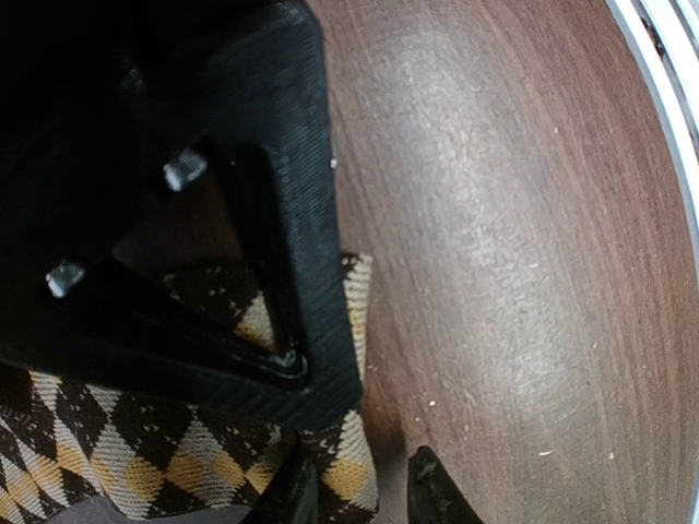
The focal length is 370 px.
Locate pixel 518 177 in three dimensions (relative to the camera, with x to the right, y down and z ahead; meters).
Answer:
(0.046, -0.028, 0.097)

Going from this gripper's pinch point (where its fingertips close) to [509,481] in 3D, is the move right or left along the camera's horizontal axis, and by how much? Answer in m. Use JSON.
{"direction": "right", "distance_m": 0.050}

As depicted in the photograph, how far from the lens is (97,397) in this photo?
0.293 ft

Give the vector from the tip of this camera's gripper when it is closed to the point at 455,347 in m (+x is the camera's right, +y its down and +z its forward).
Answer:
(0.026, -0.032, 0.007)

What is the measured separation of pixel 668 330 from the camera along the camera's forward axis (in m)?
0.10

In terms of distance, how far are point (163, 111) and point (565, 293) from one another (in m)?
0.11

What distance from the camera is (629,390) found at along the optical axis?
4.08 inches

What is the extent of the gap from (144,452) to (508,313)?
115mm

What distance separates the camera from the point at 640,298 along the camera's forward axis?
101 millimetres

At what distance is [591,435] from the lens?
0.343 feet

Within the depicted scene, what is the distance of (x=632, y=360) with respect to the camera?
0.10m

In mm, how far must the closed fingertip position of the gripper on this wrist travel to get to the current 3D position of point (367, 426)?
12

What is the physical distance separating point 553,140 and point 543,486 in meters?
0.12

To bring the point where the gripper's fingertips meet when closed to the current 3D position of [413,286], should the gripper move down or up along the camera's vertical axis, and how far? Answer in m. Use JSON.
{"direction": "up", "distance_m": 0.049}

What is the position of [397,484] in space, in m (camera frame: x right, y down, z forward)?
(0.012, 0.067, 0.104)

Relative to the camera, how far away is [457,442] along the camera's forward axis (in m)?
0.10

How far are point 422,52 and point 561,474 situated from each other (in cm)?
14.8

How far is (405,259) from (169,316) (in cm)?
6.1

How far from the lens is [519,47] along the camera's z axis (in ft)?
0.31

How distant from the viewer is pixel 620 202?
98 mm

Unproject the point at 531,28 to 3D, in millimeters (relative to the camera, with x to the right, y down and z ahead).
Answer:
(56, -80, 93)

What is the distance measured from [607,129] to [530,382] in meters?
0.09
